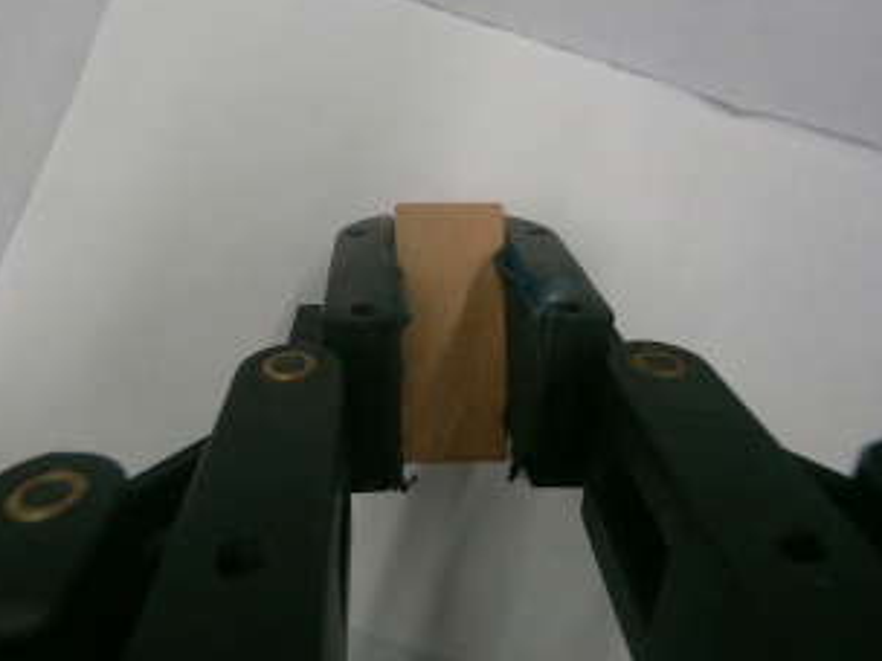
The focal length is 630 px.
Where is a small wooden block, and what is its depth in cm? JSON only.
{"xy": [448, 233], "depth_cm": 9.8}
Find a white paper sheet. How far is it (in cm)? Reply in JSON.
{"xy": [291, 102], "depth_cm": 11.1}
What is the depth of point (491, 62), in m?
0.11
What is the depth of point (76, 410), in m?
0.11
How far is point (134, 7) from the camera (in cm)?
11.2
